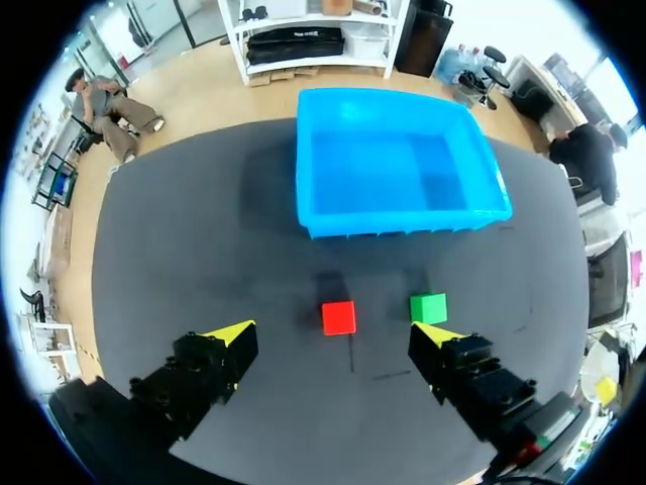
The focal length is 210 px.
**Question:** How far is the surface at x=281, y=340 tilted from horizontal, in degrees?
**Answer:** 0

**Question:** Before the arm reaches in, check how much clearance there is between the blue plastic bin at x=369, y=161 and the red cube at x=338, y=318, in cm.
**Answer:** 6

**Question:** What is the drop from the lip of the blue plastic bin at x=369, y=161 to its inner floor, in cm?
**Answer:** 7

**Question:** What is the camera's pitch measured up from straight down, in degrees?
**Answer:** 14

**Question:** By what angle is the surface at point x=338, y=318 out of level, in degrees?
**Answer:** 1

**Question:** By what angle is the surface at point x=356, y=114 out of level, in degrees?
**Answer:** 87

